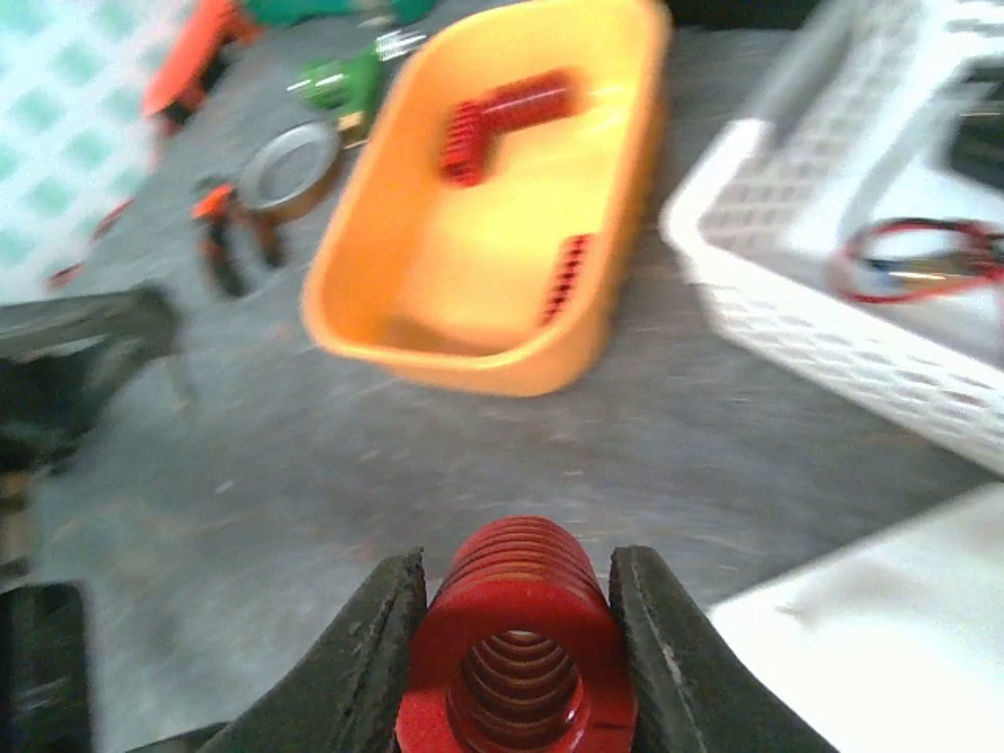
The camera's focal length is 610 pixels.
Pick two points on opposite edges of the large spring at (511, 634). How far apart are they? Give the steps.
Actual size ≈ 2.7 cm
Edges: (416, 634), (618, 634)
Size in the image = 618 - 416 = 202 px
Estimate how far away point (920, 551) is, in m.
0.219
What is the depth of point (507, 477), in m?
0.311
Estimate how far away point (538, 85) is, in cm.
38.2
